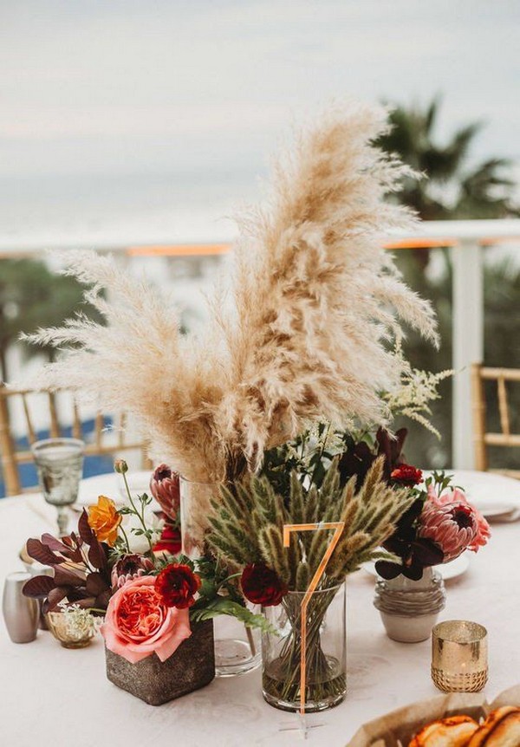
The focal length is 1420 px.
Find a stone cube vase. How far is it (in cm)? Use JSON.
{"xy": [168, 671], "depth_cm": 153.0}
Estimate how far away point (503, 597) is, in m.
1.79
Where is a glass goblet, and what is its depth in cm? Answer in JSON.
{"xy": [60, 473], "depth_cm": 197.4}
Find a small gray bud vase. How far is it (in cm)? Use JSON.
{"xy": [410, 605], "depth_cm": 164.6}
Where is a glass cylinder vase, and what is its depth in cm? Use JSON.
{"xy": [225, 626], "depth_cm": 164.4}
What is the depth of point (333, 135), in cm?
145.9
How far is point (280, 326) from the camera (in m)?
1.48
